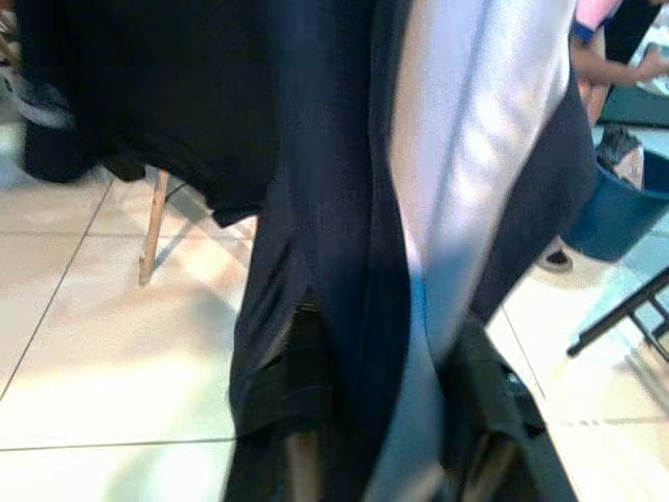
depth of the spot at (x=87, y=452) = 71.2 cm
dist the spot at (x=121, y=405) to the spot at (x=342, y=105) = 86.4 cm
camera depth of the spot at (x=342, y=105) = 7.4 cm
the spot at (x=258, y=391) camera range = 6.3 cm
the spot at (x=106, y=304) or the spot at (x=121, y=405) nearer camera = The spot at (x=121, y=405)
range to the spot at (x=559, y=420) = 80.1 cm
the spot at (x=647, y=397) depth from viewpoint = 84.5 cm
